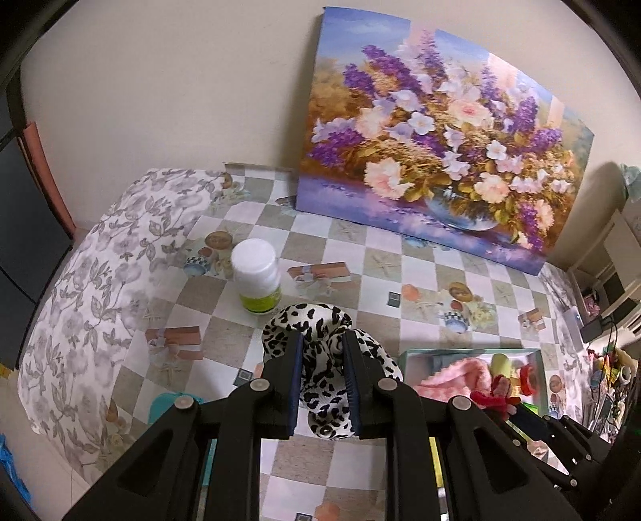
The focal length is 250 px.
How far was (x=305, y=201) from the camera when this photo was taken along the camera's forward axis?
1.442 feet

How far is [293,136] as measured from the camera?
1.496 ft

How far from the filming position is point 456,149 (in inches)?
12.91

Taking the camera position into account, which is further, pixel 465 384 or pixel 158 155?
pixel 158 155

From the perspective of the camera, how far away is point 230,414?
6.2 cm

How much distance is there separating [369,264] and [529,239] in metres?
0.373

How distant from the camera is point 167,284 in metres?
0.341

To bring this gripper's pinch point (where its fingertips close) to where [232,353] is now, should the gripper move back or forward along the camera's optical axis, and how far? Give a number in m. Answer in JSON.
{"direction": "forward", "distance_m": 0.166}

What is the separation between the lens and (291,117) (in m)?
0.422

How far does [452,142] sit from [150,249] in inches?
22.18

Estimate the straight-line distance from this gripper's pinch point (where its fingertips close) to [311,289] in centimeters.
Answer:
23.1

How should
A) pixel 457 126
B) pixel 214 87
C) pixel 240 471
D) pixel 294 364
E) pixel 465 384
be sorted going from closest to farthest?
pixel 240 471
pixel 294 364
pixel 465 384
pixel 457 126
pixel 214 87

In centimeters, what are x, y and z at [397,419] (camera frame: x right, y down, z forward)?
(2.3, 4.3, 6.2)

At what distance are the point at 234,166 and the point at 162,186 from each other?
0.206 m

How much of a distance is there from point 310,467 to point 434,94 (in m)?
0.548

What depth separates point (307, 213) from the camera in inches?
17.94

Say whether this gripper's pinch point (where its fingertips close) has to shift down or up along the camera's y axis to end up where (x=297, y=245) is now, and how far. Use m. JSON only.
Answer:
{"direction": "up", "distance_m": 0.085}

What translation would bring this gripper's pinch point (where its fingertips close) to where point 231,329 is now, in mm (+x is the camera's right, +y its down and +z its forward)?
(-119, 39, 184)

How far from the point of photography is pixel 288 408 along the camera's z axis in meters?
0.070

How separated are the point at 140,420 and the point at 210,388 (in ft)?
0.399

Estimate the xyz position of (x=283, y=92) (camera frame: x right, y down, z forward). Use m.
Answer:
(-0.070, -0.354, 0.379)

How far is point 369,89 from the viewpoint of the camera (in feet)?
0.982

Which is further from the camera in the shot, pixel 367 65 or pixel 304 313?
pixel 367 65

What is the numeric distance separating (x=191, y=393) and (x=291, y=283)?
214 millimetres

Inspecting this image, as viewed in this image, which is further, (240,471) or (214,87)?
(214,87)

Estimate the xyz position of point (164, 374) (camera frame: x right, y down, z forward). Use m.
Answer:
(-0.208, 0.134, 0.264)

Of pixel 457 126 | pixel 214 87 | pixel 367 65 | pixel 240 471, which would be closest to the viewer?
pixel 240 471
